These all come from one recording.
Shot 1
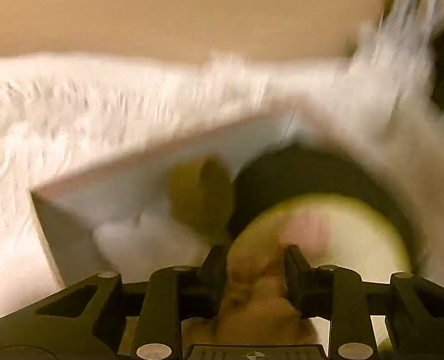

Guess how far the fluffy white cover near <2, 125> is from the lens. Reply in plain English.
The depth is 0.187 m.
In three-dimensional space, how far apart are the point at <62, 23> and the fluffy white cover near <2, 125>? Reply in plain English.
Just about 0.077 m.
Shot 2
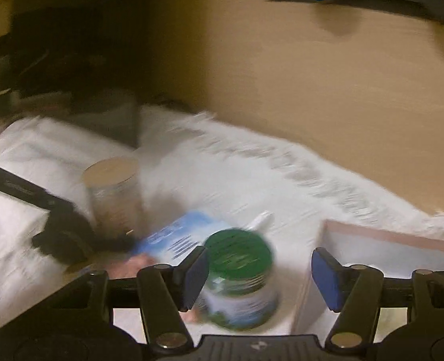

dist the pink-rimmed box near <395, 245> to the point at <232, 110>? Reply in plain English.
Roughly 0.313 m.
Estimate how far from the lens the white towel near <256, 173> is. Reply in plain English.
Roughly 0.414 m from the viewpoint.
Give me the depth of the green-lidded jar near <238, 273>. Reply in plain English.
It's 0.244 m away.
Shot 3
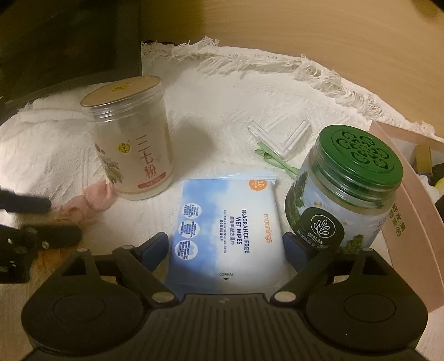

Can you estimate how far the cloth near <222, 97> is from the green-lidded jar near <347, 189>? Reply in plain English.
Straight line: 0.228 m.
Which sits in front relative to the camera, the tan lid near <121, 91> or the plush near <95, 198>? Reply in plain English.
The tan lid is closest.
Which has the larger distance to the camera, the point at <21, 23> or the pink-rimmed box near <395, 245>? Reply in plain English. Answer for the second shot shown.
I think the point at <21, 23>.
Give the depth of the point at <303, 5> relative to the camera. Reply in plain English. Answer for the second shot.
I'd estimate 0.341 m.
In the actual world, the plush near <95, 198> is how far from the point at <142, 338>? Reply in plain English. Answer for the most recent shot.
Approximately 0.193 m.
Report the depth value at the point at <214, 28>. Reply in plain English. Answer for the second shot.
That's 0.442 m.
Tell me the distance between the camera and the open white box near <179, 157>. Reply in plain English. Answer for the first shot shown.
About 0.213 m.
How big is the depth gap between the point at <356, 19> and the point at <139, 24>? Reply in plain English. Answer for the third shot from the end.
Estimated 0.052 m.
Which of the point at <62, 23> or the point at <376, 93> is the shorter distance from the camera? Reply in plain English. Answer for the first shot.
The point at <62, 23> sits closer.
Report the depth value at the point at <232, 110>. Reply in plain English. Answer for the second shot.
That's 0.481 m.
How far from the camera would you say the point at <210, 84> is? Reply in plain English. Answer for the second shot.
0.489 m, roughly.
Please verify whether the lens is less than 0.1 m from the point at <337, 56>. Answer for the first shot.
No
